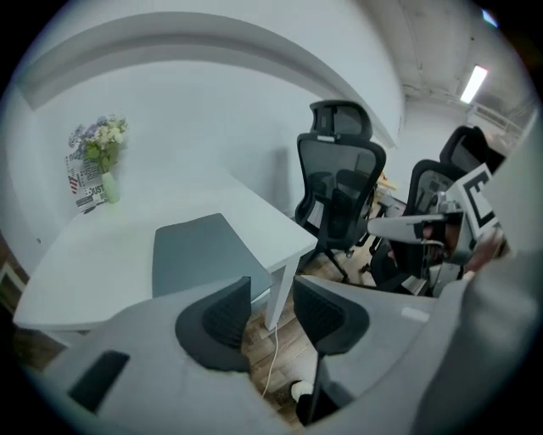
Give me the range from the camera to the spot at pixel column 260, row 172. 30.2 inches
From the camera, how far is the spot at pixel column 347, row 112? 15.9 inches
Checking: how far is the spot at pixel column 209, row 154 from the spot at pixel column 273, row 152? 15.0 inches
